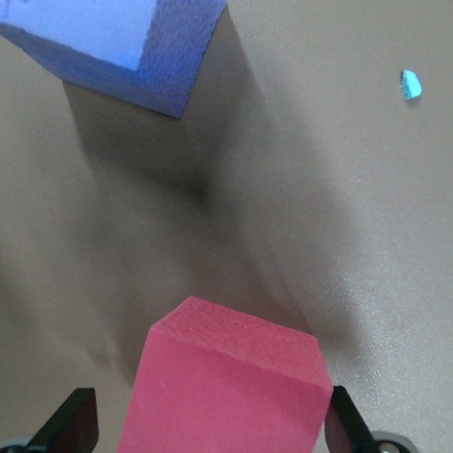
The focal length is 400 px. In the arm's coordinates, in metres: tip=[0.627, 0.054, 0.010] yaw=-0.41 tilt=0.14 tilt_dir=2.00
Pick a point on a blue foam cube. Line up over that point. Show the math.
Blue foam cube: at (136, 51)
Spot straight below the gripper: (211, 392)
Gap right in the picture ≈ -0.015 m
Gap up in the picture ≈ 0.122 m
Picture right, in the arm's axes = (cos(yaw), sin(yaw)) = (cos(-0.41), sin(-0.41)) = (0.917, -0.399)
Picture up, in the arm's axes = (-sin(yaw), cos(yaw)) = (0.399, 0.917)
Move = gap right * picture right + gap up * picture up = -0.015 * (0.917, -0.399) + 0.122 * (0.399, 0.917) = (0.035, 0.118) m
Target = tip + move = (0.627, 0.054) + (0.035, 0.118) = (0.662, 0.172) m
Length of the move = sqrt(0.035^2 + 0.118^2) = 0.123 m
Lined up already (within 0.02 m)? 0.123 >= 0.02, so no
